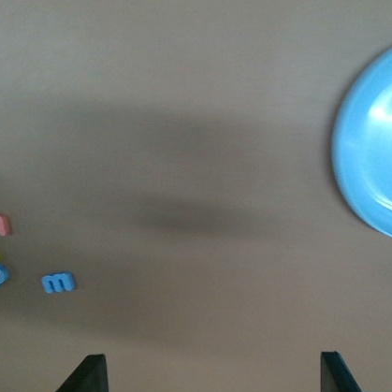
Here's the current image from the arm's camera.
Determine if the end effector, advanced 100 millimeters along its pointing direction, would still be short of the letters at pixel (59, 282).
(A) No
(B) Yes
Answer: (B)
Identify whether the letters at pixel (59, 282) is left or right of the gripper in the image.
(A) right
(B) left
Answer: (B)
